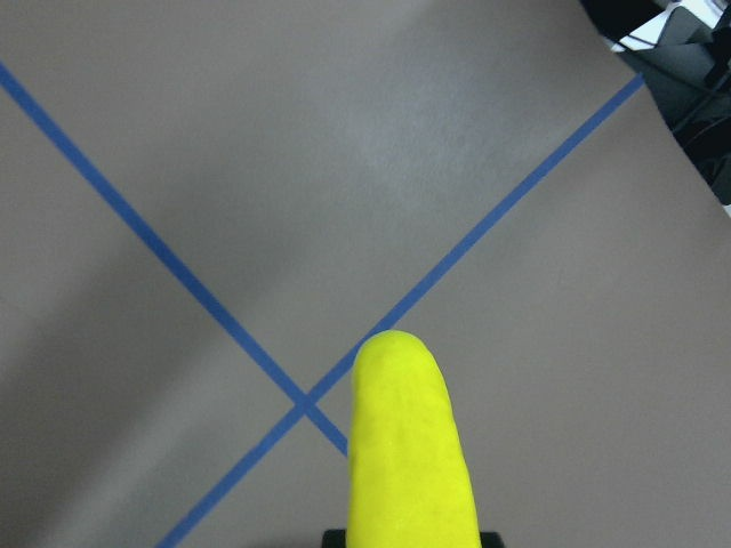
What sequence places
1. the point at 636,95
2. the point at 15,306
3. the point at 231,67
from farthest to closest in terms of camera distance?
the point at 636,95 > the point at 231,67 > the point at 15,306

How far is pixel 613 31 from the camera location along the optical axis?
1.899 feet

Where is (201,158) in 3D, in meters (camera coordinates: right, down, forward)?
(-0.118, -0.082, 0.379)

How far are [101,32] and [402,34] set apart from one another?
0.222 metres

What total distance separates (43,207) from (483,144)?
0.330 meters

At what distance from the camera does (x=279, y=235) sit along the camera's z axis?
1.282ft

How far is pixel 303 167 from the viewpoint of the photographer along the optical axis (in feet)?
1.305

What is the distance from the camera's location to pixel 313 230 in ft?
1.305

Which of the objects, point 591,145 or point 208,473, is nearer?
point 208,473

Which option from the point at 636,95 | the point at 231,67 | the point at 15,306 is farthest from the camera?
the point at 636,95

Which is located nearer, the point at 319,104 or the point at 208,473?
the point at 208,473

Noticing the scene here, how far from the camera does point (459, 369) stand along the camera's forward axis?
42.2cm

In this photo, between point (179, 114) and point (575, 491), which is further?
point (575, 491)

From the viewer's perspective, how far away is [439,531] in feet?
0.430

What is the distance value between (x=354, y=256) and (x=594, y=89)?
26.6 cm

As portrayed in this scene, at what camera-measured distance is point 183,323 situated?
14.61 inches

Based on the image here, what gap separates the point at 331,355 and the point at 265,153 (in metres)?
0.159

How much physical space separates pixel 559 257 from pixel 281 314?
0.239m

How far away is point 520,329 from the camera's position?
43.8 centimetres

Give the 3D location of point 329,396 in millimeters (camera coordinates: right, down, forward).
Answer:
(-27, 94, 395)

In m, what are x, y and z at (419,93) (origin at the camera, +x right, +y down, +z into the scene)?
(0.043, -0.144, 0.424)

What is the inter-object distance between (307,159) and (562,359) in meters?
0.268

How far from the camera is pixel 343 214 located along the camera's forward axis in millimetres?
404
